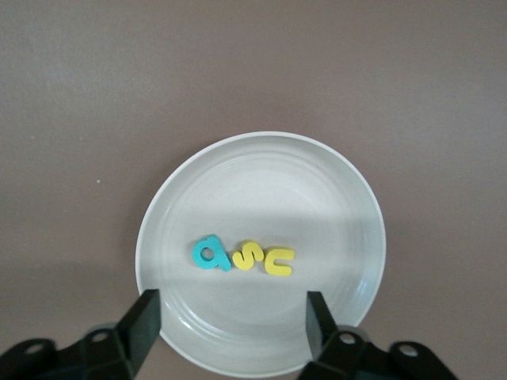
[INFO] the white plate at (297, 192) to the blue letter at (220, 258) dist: 8 cm
